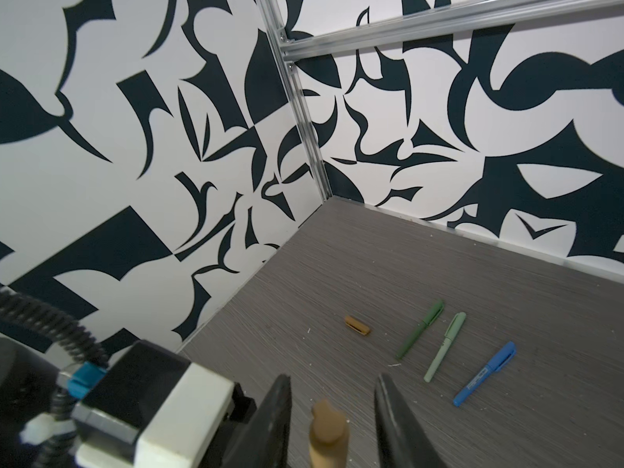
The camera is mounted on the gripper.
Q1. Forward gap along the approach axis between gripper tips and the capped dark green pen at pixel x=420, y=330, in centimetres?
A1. Looks like 30 centimetres.

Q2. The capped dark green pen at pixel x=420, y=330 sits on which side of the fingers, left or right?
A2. Right.

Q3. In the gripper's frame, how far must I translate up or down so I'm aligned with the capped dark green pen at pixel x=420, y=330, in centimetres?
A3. You'd move 28 centimetres down.

